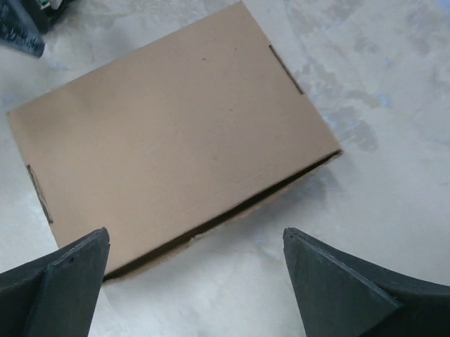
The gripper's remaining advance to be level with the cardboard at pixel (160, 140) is 130 mm.
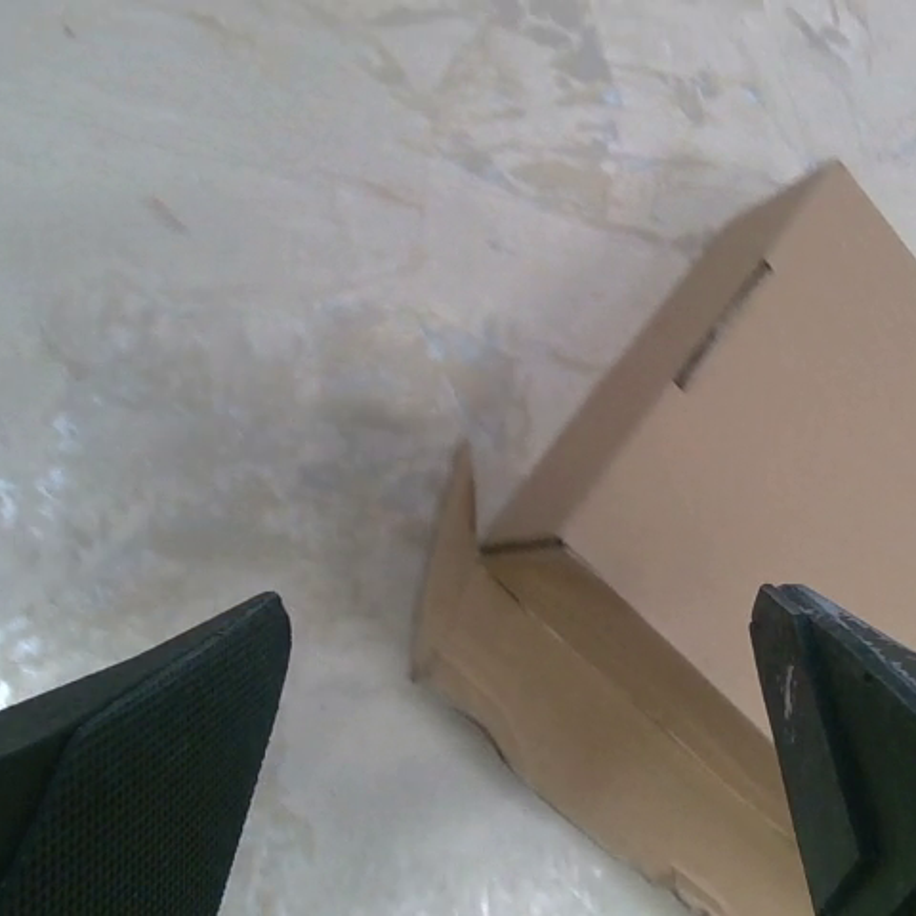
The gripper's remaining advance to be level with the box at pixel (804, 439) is 101 mm.
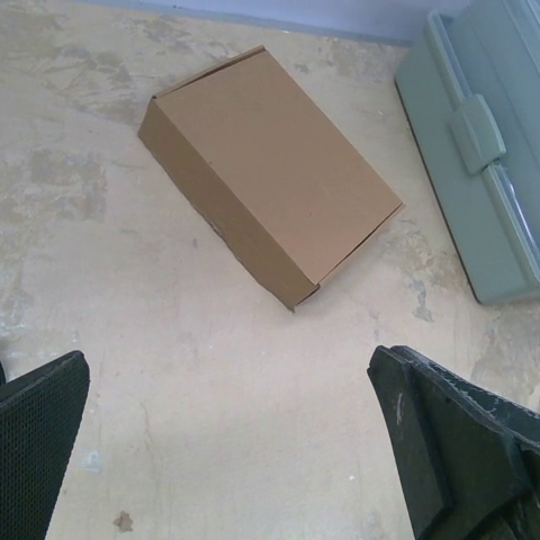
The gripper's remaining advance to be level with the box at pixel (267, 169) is 346 mm.
